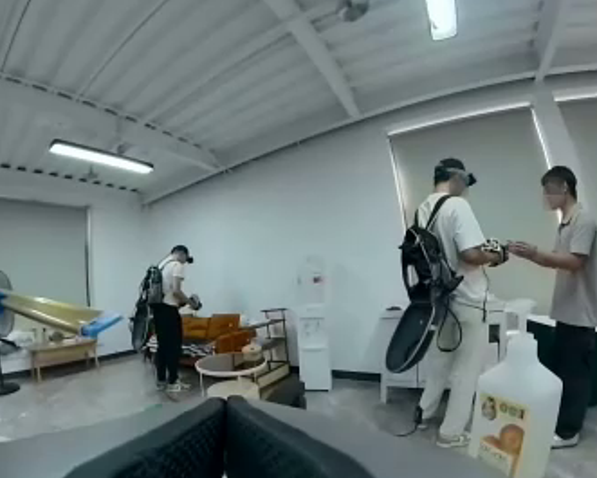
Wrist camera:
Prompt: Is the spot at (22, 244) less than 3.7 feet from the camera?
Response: No

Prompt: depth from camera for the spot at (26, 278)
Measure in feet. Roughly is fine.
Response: 8 feet

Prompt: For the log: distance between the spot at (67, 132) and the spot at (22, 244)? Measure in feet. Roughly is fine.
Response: 6 feet

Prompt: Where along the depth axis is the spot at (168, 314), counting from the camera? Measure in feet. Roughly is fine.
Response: 8 feet

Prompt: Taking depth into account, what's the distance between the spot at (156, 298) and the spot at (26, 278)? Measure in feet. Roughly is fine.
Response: 8 feet

